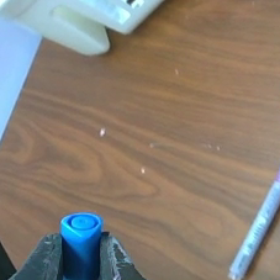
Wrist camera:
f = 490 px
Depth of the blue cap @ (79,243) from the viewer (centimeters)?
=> 13.5cm from the camera.
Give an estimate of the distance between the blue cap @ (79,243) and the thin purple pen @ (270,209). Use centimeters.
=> That's roughly 25.6cm.
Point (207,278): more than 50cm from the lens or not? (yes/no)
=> No.
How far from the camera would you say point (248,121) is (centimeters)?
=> Maybe 41.5cm.
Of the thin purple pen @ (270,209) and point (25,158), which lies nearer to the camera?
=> The thin purple pen @ (270,209) is closer.
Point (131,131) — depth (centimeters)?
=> Roughly 51.3cm from the viewpoint.
